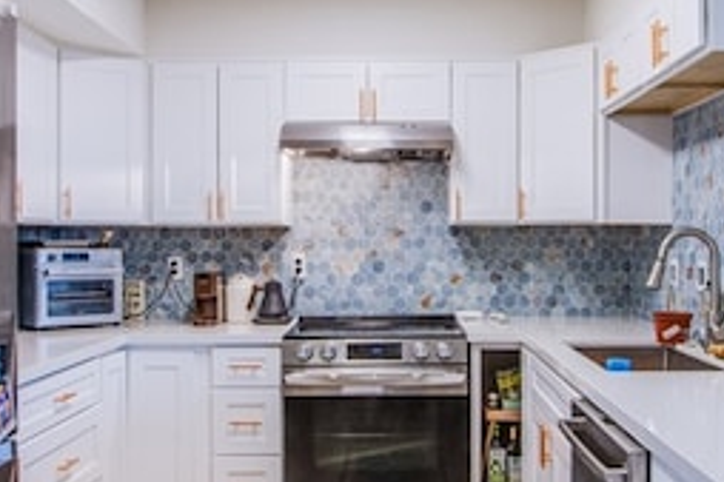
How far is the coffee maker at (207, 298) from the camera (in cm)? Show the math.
Edges: (208, 270), (207, 325)
True span ≈ 26.5 cm
Apparent span = √((208 - 207)² + (325 - 270)²) = 55 px
Focal length ≈ 740 px
Depth = focal length × true span / apparent span = 740 × 26.5 / 55 = 356.5 cm
